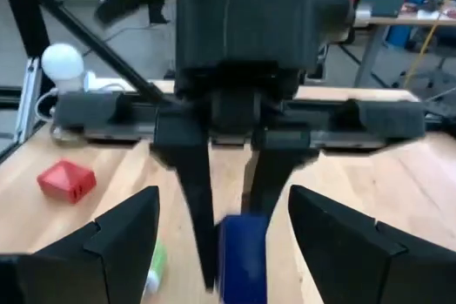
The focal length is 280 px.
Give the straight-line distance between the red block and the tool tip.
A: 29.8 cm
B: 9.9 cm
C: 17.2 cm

A

